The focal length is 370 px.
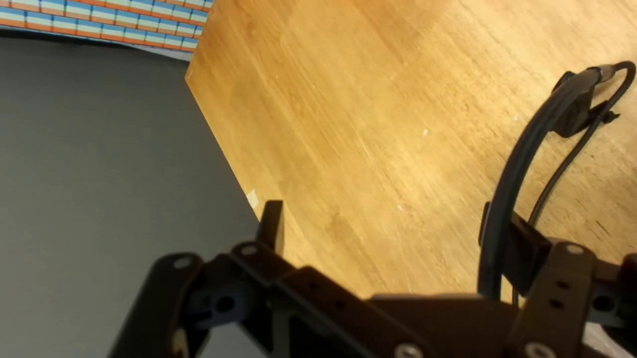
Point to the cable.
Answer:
(512, 183)

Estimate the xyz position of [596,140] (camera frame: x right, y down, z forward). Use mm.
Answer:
(179, -26, 237)

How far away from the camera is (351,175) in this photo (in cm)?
38.7

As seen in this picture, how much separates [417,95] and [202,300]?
0.271 m

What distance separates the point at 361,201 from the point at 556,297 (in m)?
0.296

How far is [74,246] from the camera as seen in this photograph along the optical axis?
59.0 cm

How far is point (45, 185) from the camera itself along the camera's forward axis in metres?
0.629

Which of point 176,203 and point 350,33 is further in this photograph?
point 176,203

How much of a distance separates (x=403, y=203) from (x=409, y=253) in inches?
1.91

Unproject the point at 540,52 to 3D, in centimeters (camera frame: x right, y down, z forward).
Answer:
(15.2, -8.8, 25.2)

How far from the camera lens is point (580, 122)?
0.779ft

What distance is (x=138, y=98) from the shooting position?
82.9cm

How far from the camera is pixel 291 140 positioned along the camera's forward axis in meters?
0.449

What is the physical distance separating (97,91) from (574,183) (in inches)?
34.18

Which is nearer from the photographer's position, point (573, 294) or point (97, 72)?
point (573, 294)

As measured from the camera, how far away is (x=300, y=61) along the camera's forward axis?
0.421m

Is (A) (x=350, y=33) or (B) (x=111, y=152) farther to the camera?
(B) (x=111, y=152)

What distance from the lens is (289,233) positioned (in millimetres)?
476
